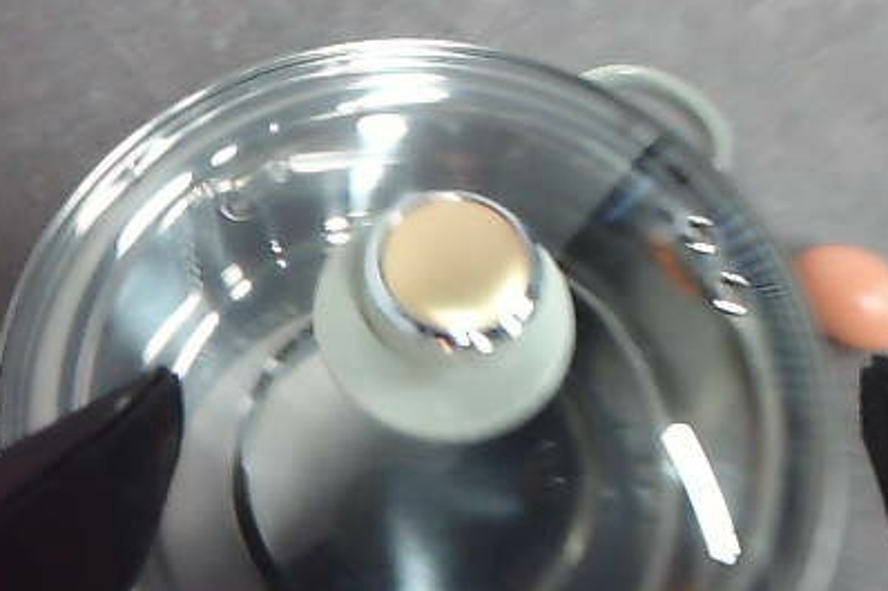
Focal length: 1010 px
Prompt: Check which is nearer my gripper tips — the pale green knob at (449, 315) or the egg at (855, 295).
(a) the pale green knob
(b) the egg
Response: (a) the pale green knob

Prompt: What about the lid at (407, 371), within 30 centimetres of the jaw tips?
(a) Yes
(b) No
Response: (a) Yes

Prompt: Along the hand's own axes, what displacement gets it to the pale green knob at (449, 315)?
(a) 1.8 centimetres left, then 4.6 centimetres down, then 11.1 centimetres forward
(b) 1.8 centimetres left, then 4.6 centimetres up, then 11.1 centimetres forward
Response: (a) 1.8 centimetres left, then 4.6 centimetres down, then 11.1 centimetres forward

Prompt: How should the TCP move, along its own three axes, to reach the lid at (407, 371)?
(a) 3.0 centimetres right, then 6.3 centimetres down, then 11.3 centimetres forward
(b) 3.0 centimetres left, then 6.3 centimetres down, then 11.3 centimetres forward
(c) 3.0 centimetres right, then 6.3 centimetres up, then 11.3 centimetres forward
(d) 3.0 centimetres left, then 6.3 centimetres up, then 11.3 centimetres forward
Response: (b) 3.0 centimetres left, then 6.3 centimetres down, then 11.3 centimetres forward

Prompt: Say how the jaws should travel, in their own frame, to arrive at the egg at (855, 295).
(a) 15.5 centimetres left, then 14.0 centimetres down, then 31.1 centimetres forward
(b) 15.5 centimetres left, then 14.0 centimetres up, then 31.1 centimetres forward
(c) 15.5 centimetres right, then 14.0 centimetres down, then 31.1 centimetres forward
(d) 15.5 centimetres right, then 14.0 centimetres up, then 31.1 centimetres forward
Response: (c) 15.5 centimetres right, then 14.0 centimetres down, then 31.1 centimetres forward

